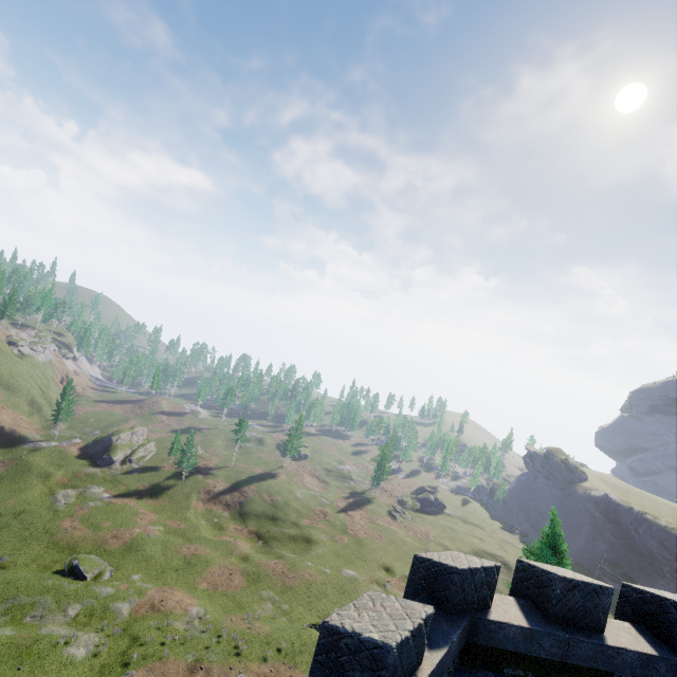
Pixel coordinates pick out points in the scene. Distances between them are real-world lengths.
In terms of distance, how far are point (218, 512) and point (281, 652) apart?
3788cm

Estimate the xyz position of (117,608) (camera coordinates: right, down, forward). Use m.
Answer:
(-21.77, 26.67, 33.41)

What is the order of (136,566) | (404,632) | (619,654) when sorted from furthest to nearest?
(136,566) → (619,654) → (404,632)

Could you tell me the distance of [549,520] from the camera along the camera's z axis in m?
22.3

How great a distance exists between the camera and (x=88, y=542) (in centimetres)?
4509

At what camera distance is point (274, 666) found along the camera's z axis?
3005 cm

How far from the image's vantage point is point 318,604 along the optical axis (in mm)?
43562

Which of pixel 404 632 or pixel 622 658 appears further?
pixel 622 658

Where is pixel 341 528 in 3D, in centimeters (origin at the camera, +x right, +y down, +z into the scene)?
(51, 3692, 6581)

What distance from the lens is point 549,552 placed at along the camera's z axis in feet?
70.5

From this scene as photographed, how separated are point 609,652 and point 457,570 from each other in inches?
154

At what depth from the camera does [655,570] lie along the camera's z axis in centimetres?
6825

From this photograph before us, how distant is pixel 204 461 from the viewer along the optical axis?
77.9 meters

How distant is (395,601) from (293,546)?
6093 centimetres

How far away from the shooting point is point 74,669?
1002 inches

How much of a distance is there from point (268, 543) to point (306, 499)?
16.7 metres

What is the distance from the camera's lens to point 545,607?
766cm

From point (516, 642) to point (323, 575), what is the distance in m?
51.1

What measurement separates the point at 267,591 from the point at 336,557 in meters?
15.4

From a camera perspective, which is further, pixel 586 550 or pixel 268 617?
pixel 586 550

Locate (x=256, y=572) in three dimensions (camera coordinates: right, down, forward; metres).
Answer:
(-11.43, 32.66, 47.19)

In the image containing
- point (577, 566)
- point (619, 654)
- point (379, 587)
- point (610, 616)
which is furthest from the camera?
point (577, 566)

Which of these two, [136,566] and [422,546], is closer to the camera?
[136,566]
